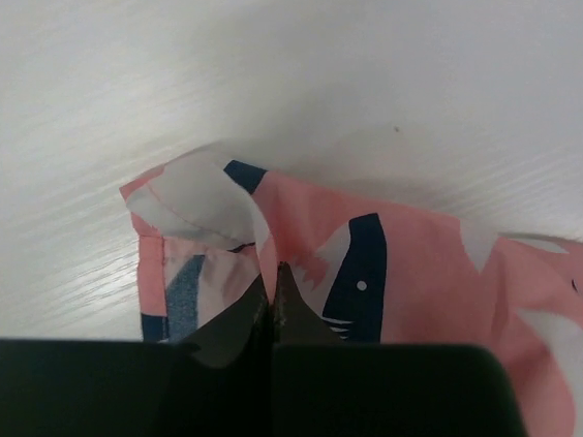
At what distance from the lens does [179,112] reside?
156 millimetres

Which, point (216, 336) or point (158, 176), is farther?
point (158, 176)

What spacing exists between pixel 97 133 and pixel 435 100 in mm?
135

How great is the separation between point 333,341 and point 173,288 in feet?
0.321

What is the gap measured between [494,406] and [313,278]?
0.439ft

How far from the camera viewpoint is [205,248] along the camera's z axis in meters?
0.160

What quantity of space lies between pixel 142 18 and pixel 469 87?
0.132 metres

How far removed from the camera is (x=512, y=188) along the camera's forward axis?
17.6cm

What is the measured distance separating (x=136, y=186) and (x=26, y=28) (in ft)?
0.223

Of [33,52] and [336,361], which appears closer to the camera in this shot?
[336,361]

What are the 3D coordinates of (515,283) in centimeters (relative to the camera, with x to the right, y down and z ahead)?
(9.5, 2.8, 17.1)

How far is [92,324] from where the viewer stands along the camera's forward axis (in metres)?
0.164

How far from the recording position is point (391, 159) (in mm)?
168

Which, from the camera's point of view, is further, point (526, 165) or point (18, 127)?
point (526, 165)

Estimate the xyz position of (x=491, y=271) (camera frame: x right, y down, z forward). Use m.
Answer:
(0.084, 0.022, 0.170)

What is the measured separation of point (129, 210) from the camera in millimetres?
158

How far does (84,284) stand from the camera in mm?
161

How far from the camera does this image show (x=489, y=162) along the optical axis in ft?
0.567

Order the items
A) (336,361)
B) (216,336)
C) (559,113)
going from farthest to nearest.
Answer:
(559,113), (216,336), (336,361)

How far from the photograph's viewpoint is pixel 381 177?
16.8 cm

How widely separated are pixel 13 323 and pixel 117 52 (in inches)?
4.52

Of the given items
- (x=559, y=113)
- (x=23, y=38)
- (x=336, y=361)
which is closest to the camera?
(x=336, y=361)

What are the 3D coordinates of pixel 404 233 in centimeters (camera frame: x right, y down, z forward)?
(4.6, 0.6, 16.6)
